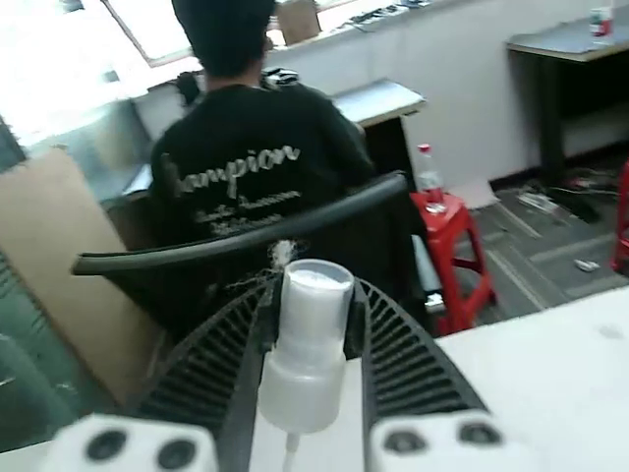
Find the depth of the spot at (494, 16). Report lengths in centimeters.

210 cm.

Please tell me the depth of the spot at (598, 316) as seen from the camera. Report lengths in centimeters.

57 cm.

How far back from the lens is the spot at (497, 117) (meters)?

2.32 m.

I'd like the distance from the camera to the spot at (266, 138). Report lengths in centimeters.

75 cm.

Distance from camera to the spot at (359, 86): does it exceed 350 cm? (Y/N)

N.

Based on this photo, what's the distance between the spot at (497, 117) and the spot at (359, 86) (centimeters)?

76 cm.

